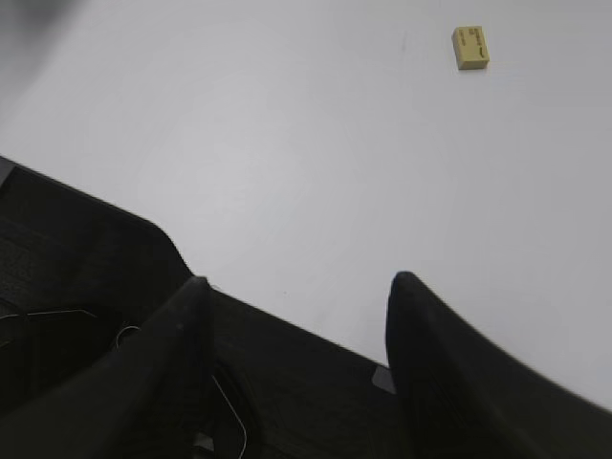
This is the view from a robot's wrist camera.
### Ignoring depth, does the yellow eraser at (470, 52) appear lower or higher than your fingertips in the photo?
higher

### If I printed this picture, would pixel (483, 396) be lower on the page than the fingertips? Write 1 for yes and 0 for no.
1

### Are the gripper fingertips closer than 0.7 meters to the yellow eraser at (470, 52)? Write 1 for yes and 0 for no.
1

